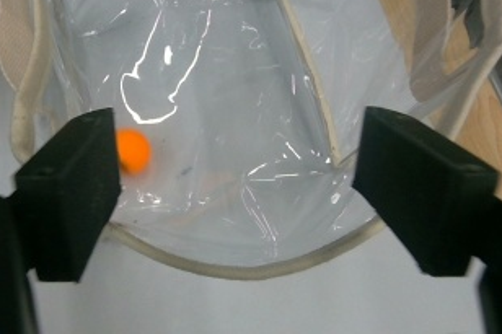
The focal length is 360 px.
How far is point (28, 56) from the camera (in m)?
0.174
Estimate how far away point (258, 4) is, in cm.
38.3
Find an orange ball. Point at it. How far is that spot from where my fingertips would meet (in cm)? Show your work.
Where the fingertips would meet: at (240, 158), depth ~ 11.2 cm
Orange ball: at (132, 142), depth ~ 29.8 cm
Forward = object depth - fingertip depth = 29.8 - 11.2 = 18.6 cm
Right of the fingertips ~ -7.6 cm
Down from the fingertips ~ -0.3 cm
Total distance = sqrt(forward**2 + right**2 + down**2) = sqrt(18.6**2 + (-7.6)**2 + (-0.3)**2) = 20.1 cm
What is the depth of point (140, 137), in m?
0.305
